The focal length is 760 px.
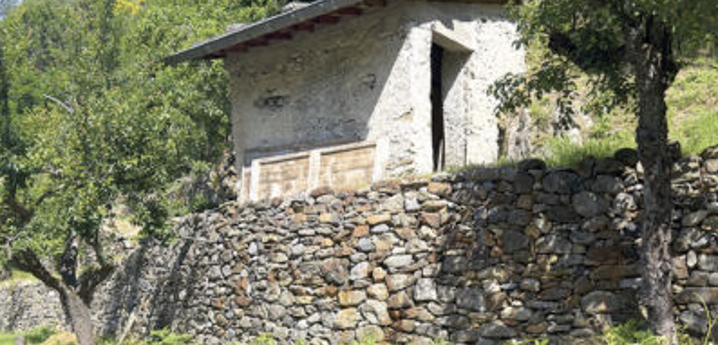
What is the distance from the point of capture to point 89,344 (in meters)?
13.1

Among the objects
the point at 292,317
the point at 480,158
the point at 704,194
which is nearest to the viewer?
the point at 704,194

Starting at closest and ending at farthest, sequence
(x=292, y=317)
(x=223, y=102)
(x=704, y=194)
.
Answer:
(x=704, y=194) < (x=292, y=317) < (x=223, y=102)

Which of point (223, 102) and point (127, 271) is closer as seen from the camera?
point (127, 271)

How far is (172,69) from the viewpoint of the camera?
20.2 meters

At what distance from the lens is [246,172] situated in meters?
14.0

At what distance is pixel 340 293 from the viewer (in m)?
10.1

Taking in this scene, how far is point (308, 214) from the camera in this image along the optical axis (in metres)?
10.7

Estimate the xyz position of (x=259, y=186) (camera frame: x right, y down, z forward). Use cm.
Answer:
(-174, 25, 1312)

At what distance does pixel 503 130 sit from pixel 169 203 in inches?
247

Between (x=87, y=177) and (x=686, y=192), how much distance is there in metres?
9.22

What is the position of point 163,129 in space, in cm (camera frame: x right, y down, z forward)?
(-346, -77, 1331)

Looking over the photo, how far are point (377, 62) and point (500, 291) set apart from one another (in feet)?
17.2

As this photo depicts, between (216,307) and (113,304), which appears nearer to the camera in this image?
(216,307)

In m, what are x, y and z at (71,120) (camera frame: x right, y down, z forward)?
(-4.90, -0.89, 12.77)

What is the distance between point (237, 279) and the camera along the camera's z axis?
11.6m

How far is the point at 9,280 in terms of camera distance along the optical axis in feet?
77.6

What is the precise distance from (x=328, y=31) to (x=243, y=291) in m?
4.81

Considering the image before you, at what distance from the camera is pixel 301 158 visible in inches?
499

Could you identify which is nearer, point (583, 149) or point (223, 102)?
point (583, 149)

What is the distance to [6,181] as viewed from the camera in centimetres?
1355

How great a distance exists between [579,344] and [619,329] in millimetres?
571

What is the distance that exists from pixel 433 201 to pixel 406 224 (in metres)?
0.48
